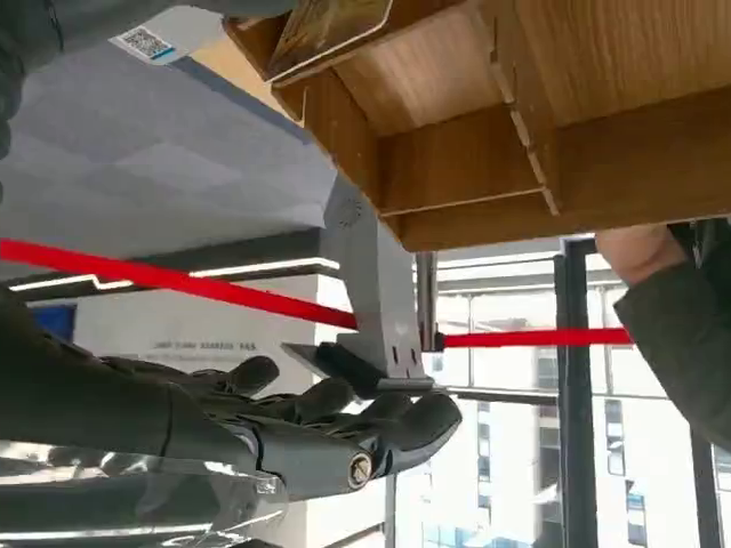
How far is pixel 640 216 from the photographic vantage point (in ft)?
0.81

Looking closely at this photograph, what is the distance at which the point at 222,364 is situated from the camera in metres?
3.54

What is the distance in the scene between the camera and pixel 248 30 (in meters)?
0.22

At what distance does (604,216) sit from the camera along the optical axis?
0.838 ft
